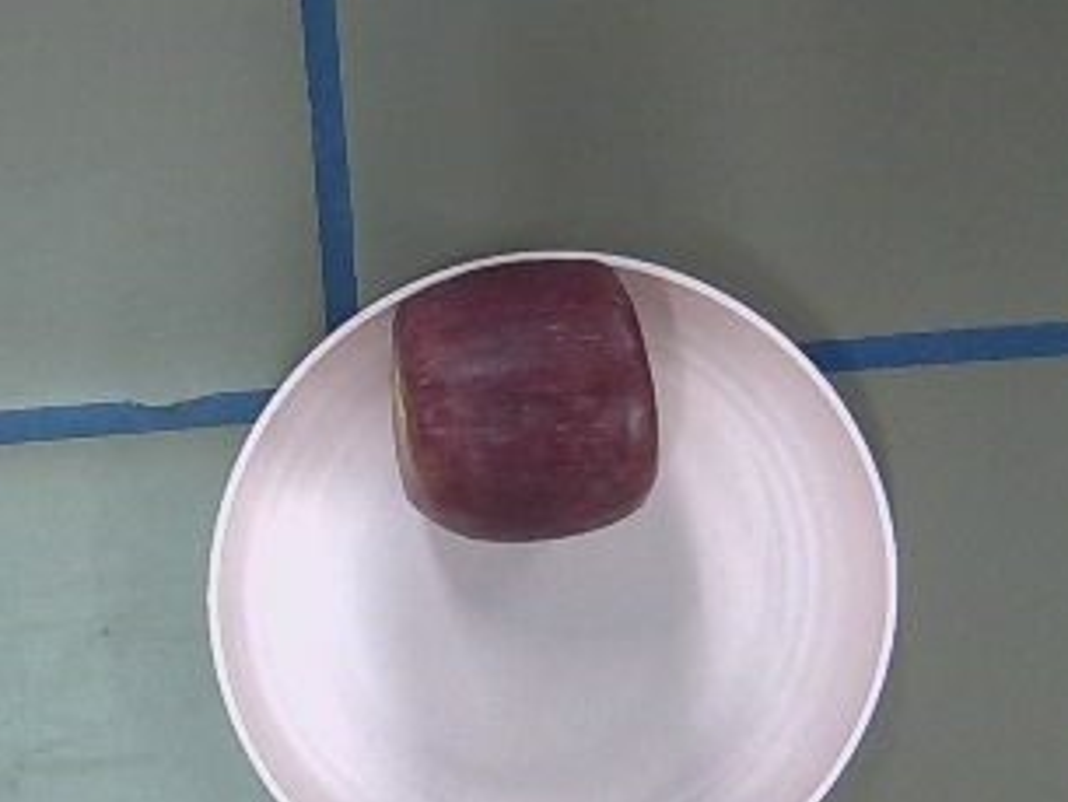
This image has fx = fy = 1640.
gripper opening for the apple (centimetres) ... 6.4
